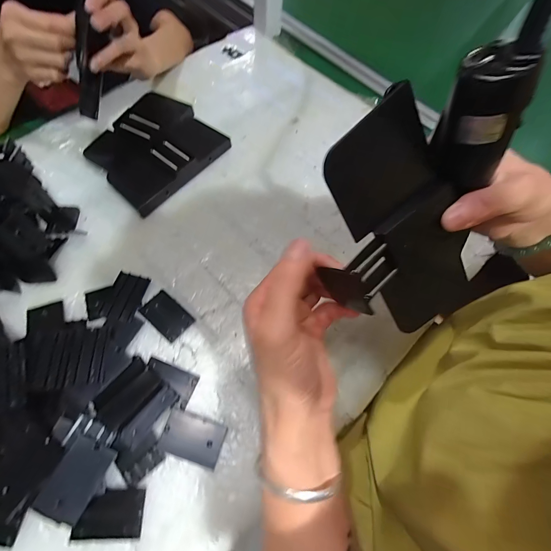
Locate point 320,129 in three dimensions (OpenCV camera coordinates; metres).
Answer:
(0.070, -0.224, 0.462)

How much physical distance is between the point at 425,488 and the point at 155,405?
0.23m

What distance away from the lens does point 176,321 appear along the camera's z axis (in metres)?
0.33

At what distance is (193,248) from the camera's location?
14.43 inches

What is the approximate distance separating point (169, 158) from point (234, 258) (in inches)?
6.37

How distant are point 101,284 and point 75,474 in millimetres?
180

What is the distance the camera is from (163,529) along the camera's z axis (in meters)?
0.25

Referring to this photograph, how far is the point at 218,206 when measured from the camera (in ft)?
1.29

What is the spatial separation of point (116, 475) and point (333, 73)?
658mm

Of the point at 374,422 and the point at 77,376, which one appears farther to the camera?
the point at 374,422

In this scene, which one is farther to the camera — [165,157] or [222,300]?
[165,157]

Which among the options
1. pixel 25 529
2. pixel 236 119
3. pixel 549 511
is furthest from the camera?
pixel 236 119

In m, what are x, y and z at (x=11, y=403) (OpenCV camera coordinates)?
(-0.228, 0.111, 0.260)

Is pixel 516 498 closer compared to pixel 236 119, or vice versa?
pixel 516 498

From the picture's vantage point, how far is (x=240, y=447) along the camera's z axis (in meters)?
0.28

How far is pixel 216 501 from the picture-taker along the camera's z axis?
0.26 metres

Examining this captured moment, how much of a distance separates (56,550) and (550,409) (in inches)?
14.30

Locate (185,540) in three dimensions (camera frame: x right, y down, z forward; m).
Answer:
(-0.074, 0.218, 0.248)

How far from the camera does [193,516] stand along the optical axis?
25.4 cm

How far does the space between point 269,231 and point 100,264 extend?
20.2 centimetres

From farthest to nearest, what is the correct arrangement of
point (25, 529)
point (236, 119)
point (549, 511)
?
point (236, 119)
point (25, 529)
point (549, 511)

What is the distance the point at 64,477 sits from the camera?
0.24 metres

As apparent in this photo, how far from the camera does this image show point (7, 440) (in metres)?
0.25
